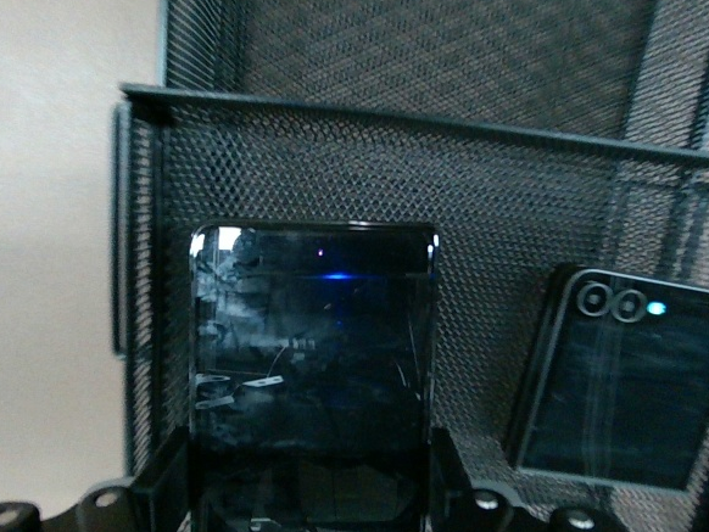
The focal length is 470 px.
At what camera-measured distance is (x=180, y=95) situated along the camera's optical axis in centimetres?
13.7

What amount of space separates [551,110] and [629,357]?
0.18 meters

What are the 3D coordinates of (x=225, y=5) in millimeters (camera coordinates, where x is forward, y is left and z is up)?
(260, 71, 144)

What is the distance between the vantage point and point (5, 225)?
0.28m

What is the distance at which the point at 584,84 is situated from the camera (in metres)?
0.29

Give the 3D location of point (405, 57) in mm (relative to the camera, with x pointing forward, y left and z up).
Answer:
(281, -30, 123)

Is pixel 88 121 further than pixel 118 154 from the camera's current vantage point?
Yes

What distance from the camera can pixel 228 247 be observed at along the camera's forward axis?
0.416 ft

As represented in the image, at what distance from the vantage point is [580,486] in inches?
11.18

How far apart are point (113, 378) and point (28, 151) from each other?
148 millimetres

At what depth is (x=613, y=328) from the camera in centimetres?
17.1

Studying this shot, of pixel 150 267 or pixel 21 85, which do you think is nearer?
pixel 150 267

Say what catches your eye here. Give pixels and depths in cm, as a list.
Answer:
- glossy black phone (311, 346): 12.9 cm

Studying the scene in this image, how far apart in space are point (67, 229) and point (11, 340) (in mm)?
83

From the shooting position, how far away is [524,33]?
0.28 metres

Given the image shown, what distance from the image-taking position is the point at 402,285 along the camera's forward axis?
0.13 metres

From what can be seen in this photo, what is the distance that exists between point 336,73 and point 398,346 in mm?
204

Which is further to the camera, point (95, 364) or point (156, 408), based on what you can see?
point (95, 364)
